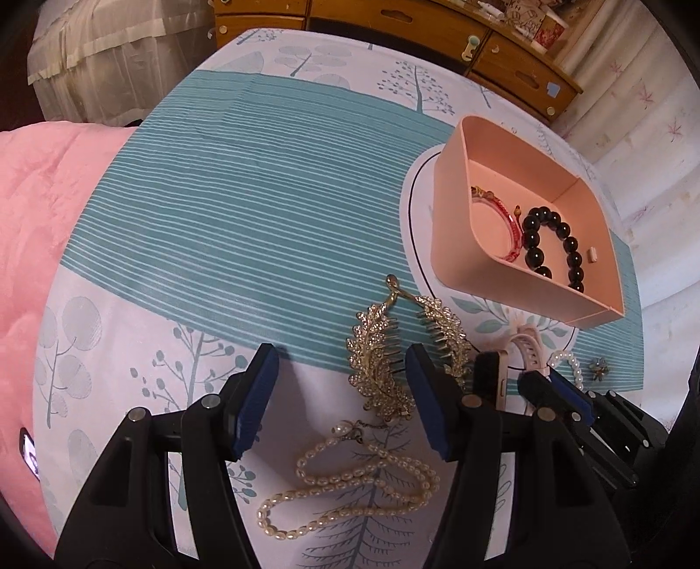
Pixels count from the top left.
Where in the image can you see a gold hair comb?
(376, 363)
For this image, determine the depth of the point at (282, 132).
approx. 175 mm
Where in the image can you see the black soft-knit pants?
I can't tell, because I don't see any black soft-knit pants.
In this picture, how far from the camera is the point at (495, 235)?
approx. 175 mm
